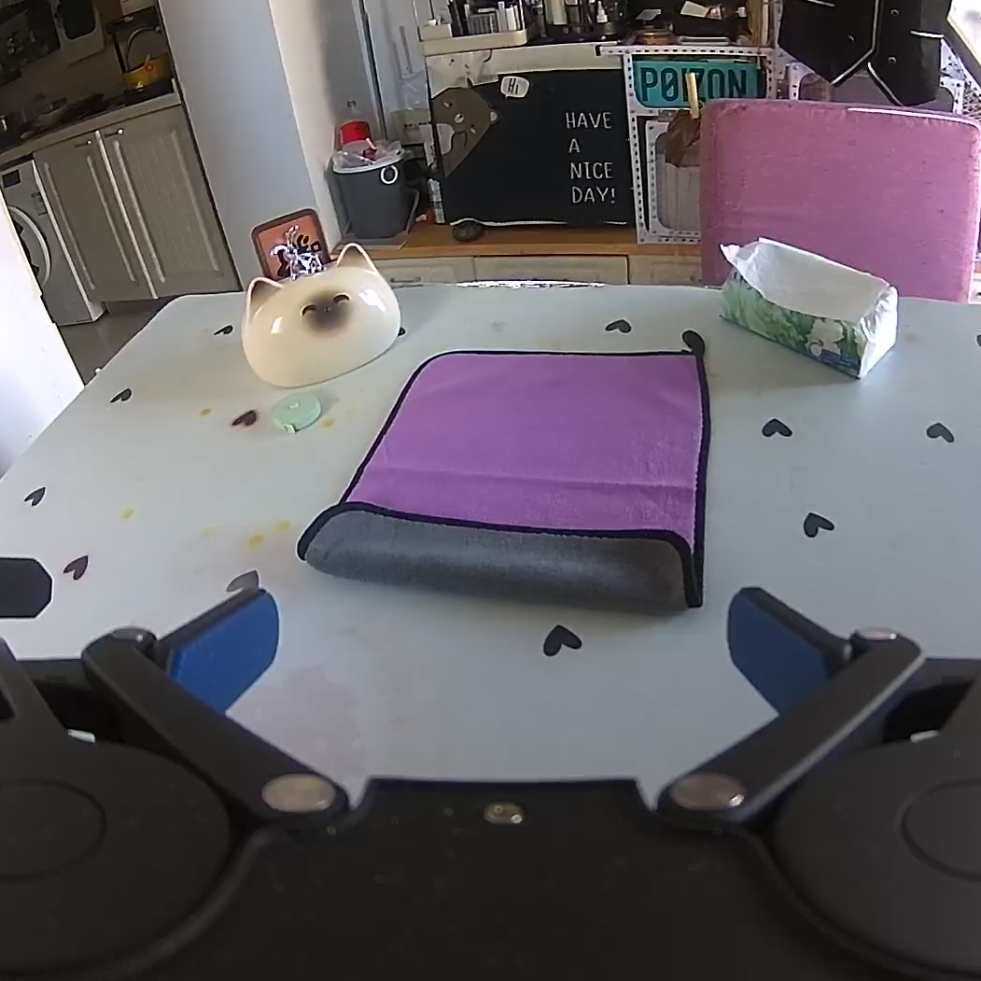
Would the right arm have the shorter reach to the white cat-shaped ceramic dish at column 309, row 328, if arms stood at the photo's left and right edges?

no

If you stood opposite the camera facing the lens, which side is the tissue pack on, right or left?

left

